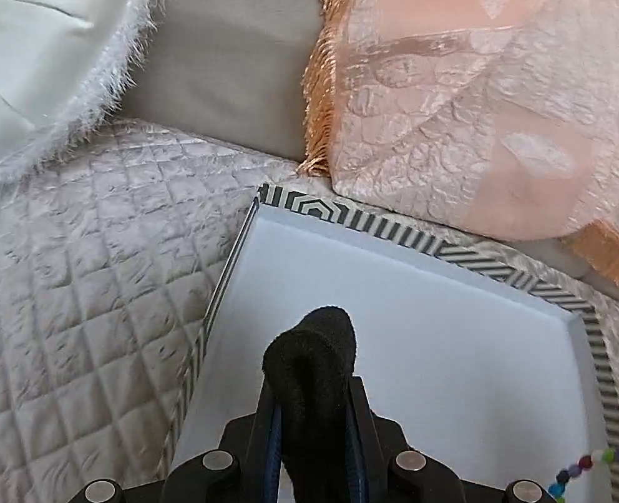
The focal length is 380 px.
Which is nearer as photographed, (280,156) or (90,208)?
(90,208)

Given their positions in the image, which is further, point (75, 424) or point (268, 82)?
point (268, 82)

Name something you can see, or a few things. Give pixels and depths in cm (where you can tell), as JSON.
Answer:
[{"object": "black fabric band", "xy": [316, 352]}, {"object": "beads", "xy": [604, 456], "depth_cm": 21.6}, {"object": "white tray", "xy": [440, 339], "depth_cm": 27.0}, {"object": "quilted cover", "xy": [4, 296], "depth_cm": 20.9}, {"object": "white round cushion", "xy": [4, 27]}, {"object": "peach fringed throw", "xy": [534, 65], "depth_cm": 27.3}]

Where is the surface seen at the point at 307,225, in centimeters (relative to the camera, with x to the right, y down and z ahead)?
(-0.1, -2.0, 29.9)

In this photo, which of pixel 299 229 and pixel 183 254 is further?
pixel 299 229

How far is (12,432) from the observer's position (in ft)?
0.512

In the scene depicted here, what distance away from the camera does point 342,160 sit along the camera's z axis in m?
0.343

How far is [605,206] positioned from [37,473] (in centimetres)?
49.4

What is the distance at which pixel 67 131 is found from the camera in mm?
254

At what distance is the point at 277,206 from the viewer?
0.955ft

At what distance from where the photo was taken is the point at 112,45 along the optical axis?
0.243m

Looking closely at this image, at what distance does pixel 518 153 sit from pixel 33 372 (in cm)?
41.2

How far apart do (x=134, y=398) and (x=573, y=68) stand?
43.3cm

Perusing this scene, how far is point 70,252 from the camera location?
24.7cm

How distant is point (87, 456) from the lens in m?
0.164

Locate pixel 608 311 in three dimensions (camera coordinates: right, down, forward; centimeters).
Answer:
(37.1, 6.1, 36.7)

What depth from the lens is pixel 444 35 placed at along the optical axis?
0.256 meters

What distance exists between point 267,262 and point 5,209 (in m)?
0.236
